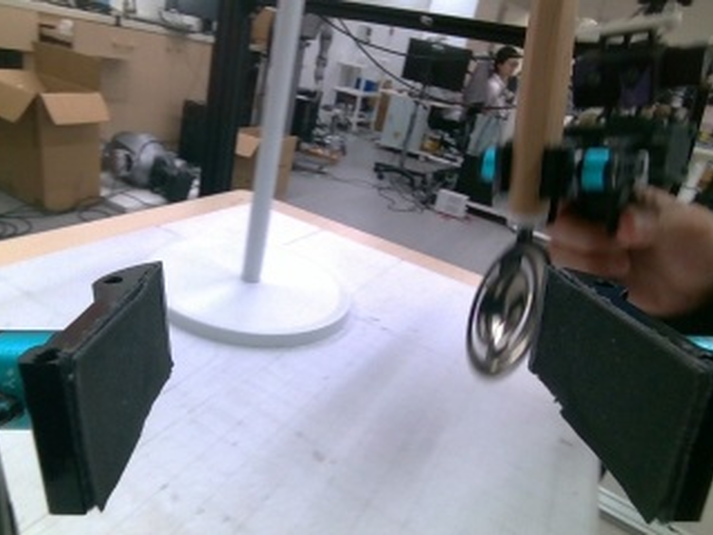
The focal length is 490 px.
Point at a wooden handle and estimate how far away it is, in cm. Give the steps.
Location: (551, 32)
Opposite edges: (517, 109), (561, 114)
Size in the image = √((561 - 517)² + (114 - 109)²) = 44 px
True size ≈ 1.9 cm
Depth = focal length · true size / size in the image = 490 · 1.9 / 44 = 21.2 cm
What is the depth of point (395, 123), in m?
4.171
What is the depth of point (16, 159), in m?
2.116
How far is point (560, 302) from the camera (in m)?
0.096
